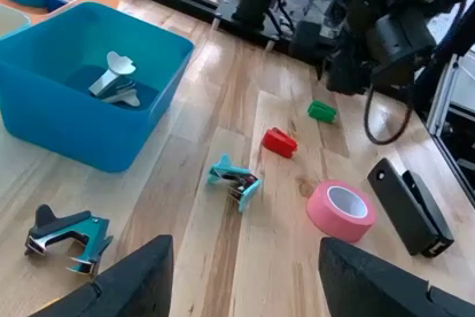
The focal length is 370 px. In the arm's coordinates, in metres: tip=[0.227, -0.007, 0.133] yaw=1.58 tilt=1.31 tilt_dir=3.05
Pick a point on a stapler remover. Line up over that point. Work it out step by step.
Stapler remover: at (115, 78)
Going straight down, the gripper lands: below the picture
Error right in the picture ≈ -0.089 m
Error up in the picture ≈ 0.293 m
Picture right, in the arm's axes = (cos(yaw), sin(yaw)) = (cos(1.58), sin(1.58)) = (-0.009, 1.000)
Picture up, in the arm's axes = (-sin(yaw), cos(yaw)) = (-1.000, -0.009)
Move = error right × picture right + error up × picture up = -0.089 × (-0.009, 1.000) + 0.293 × (-1.000, -0.009) = (-0.292, -0.092) m
Target = tip + move = (0.227, -0.007) + (-0.292, -0.092) = (-0.065, -0.099) m
Length of the move = √((-0.292)² + (-0.092)²) = 0.306 m
Lined up before the move (within 0.02 m)? 0.306 ≥ 0.02, so no
